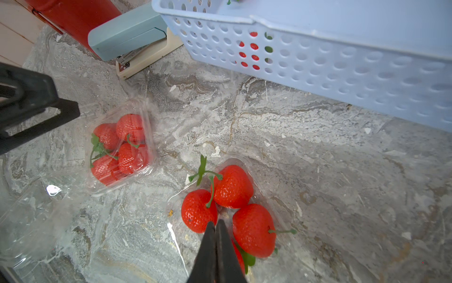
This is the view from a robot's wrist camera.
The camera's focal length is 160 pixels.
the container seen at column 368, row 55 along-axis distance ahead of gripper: 6.1 centimetres
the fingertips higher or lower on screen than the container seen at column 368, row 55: lower
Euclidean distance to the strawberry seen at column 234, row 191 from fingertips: 5.8 centimetres
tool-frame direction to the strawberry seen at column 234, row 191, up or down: down
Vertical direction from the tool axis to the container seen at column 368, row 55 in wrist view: up
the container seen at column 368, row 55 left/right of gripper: right
